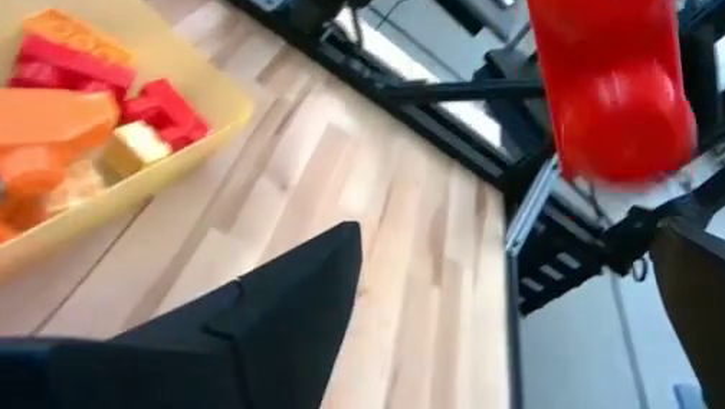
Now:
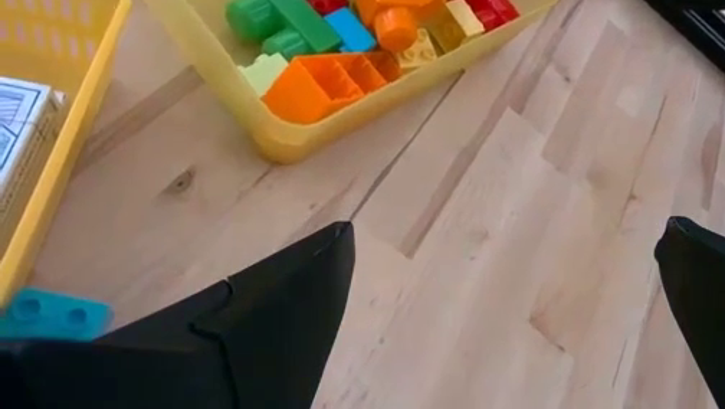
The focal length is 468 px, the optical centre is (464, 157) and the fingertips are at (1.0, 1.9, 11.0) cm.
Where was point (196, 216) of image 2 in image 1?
out of view
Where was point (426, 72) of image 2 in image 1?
[89, 209]
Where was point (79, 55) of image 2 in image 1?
out of view
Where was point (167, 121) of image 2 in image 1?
out of view
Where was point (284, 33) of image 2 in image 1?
out of view
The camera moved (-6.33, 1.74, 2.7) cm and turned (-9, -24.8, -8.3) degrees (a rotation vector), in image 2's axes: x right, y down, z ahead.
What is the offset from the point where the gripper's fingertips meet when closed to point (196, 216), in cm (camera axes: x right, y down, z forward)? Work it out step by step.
Same point in image 1: out of view, so can't triangulate
Estimated depth ≈ 24.4 cm
Right of the camera = (x − centre x) × depth / focal length = (196 − 464) × 24.4 / 468 = -14.0 cm
Down from the camera = (y − centre y) × depth / focal length = (216 − 157) × 24.4 / 468 = 3.1 cm
Offset = (right, down, depth) − fingertips = (-14.0, 3.1, 24.4) − (1.0, 1.9, 11.0) = (-15.0, 1.2, 13.4) cm
If I closed now, would that point be between the fingertips? no
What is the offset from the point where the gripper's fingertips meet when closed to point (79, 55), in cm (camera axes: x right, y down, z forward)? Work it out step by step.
Same point in image 1: out of view, so can't triangulate
Estimated depth ≈ 23.7 cm
Right of the camera ≈ -19.8 cm
Down from the camera ≈ -5.2 cm
Offset = (right, down, depth) − fingertips = (-19.8, -5.2, 23.7) − (1.0, 1.9, 11.0) = (-20.8, -7.1, 12.7) cm
If I closed now, would that point be between the fingertips? no
